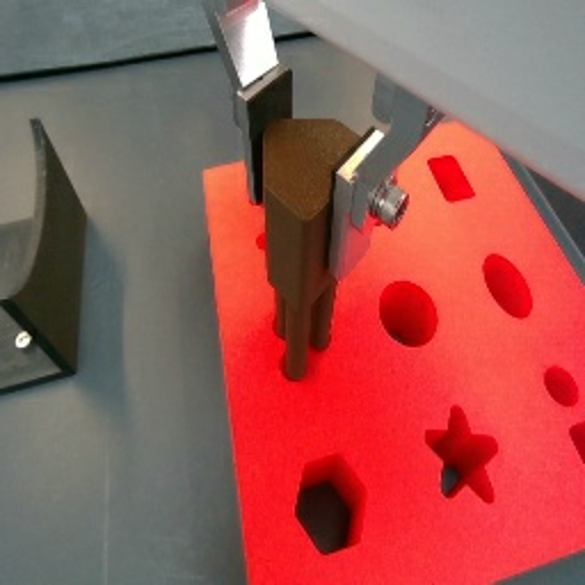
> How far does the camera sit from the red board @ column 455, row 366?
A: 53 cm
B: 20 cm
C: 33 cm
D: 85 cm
B
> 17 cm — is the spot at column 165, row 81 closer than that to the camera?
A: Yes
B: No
B
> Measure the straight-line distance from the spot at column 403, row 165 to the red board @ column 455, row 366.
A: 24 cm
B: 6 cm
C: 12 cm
C
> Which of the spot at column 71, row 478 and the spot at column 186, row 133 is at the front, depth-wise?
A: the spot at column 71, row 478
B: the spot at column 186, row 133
A
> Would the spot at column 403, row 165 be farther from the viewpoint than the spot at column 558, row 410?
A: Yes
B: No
A
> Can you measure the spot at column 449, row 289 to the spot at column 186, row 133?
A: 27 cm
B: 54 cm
A
